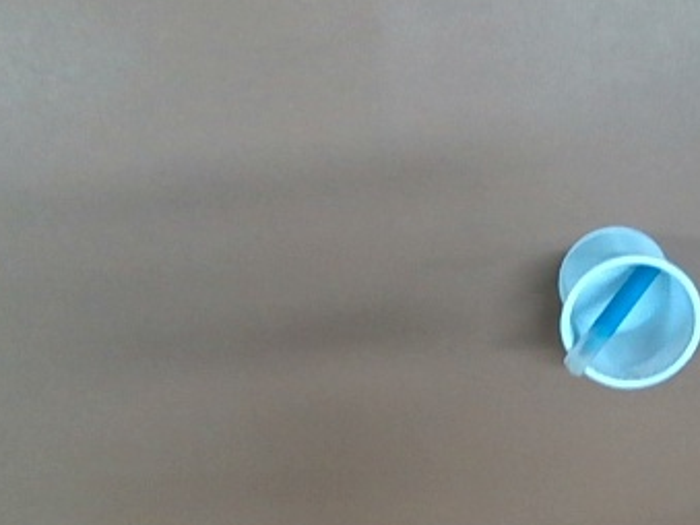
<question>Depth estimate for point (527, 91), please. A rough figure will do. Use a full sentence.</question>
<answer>Point (527, 91) lies at roughly 57 centimeters from the camera.</answer>
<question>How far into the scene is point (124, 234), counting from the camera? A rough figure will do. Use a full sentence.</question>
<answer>Point (124, 234) is at a depth of 66 centimeters.</answer>
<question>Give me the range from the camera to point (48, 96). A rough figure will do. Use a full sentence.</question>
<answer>In camera coordinates, point (48, 96) has a depth of 64 centimeters.</answer>
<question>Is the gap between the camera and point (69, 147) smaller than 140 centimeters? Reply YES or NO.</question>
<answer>YES</answer>
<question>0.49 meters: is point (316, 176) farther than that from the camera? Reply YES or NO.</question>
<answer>YES</answer>
